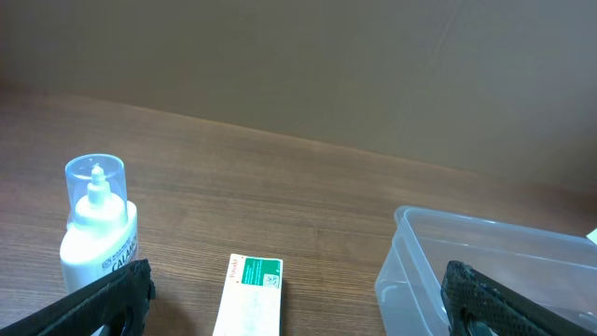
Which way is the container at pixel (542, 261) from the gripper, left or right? right
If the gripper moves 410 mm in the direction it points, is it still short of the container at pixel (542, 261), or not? nope
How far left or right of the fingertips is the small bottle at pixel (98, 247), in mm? left by 124 mm
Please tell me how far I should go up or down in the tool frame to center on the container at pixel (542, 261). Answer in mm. down by 160 mm
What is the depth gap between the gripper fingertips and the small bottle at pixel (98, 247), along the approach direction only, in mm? 74 mm
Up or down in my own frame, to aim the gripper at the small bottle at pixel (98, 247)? down
